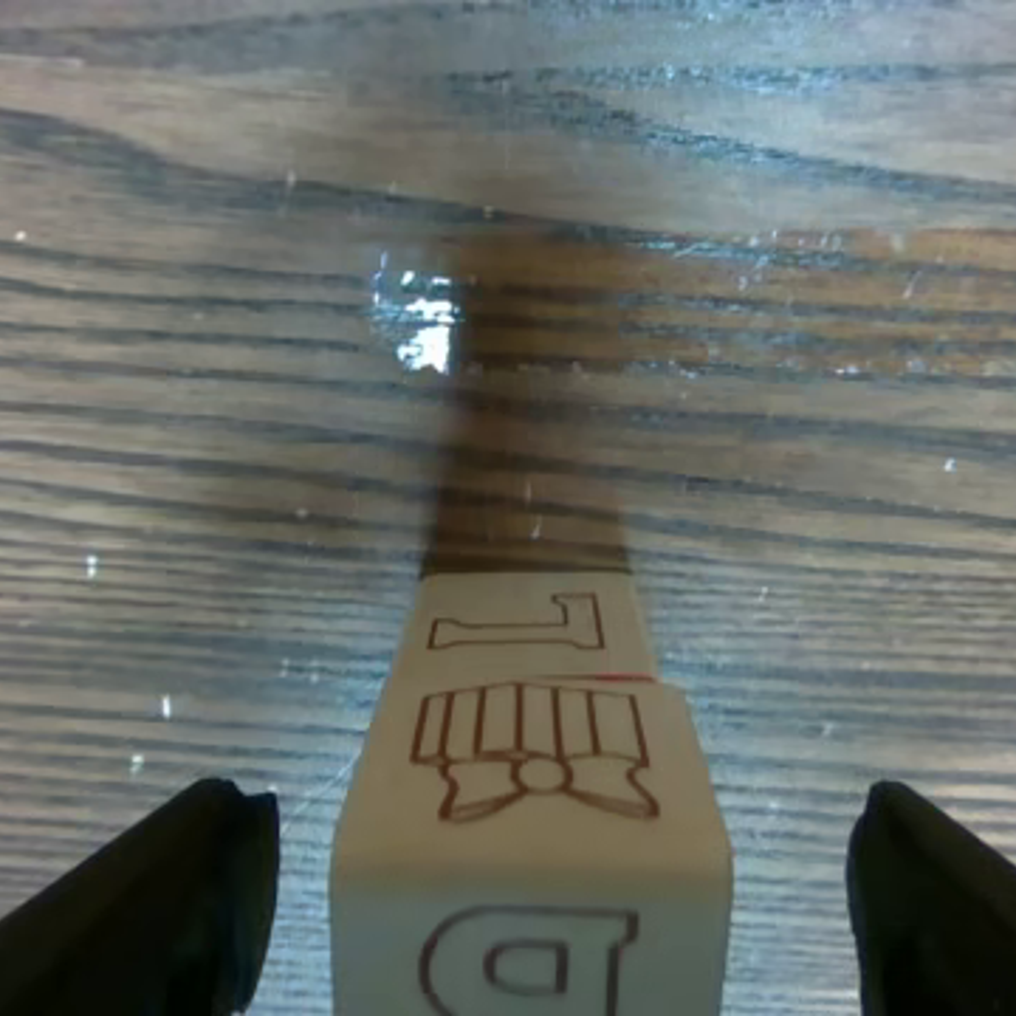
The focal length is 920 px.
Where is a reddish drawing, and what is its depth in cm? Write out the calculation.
Location: (517, 738)
Edge pixels: (413, 750), (647, 750)
Span in pixels = 647 − 413 = 234 px
Real span ≈ 2.1 cm
Distance from the camera = focal length × real span ÷ span in pixels = 920 × 2.1 ÷ 234 = 8.3 cm
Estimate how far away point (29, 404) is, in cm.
11.9
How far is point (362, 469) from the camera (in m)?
0.121
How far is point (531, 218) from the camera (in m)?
0.112
